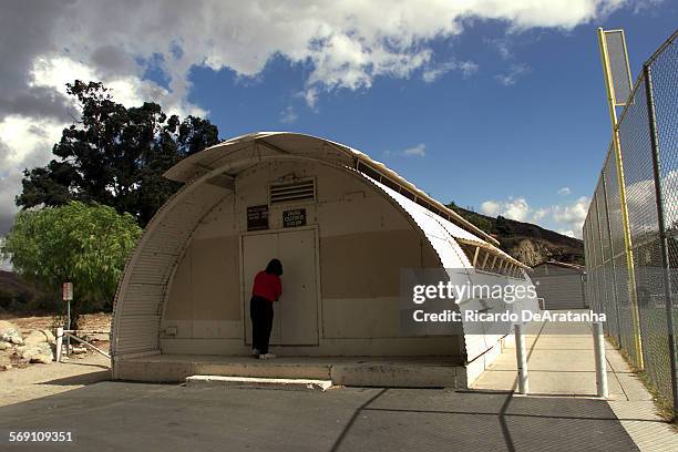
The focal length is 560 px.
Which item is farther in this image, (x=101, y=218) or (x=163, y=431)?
(x=101, y=218)

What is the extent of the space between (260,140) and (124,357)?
4870mm

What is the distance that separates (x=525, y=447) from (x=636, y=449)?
35.9 inches

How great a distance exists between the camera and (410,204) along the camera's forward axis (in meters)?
9.83

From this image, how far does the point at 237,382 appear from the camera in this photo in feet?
28.5

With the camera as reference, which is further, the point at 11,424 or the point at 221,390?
the point at 221,390

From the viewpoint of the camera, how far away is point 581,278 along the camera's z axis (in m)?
31.8

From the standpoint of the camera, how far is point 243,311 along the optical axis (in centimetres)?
1112

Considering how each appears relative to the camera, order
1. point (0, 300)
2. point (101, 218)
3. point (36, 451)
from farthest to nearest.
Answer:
point (0, 300) > point (101, 218) > point (36, 451)

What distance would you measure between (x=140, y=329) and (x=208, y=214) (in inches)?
106

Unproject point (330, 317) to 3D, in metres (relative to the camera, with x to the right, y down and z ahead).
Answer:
(-0.15, 1.68, 10.30)

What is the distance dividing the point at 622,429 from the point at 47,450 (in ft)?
18.6

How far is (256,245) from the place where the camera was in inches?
439

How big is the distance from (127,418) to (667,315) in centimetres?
627

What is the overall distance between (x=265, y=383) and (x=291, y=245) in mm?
3086

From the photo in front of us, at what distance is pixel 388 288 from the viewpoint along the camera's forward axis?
9914 millimetres

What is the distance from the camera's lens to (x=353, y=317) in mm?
10109

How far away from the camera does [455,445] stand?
17.2ft

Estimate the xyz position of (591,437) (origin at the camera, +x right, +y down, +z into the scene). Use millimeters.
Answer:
(2366, 1981, 5254)

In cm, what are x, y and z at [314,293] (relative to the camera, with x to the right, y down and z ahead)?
(-47, 126, 1048)

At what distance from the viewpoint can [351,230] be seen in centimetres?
1028

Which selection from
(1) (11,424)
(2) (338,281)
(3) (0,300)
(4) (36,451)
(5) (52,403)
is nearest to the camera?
(4) (36,451)

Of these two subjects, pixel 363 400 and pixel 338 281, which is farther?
pixel 338 281
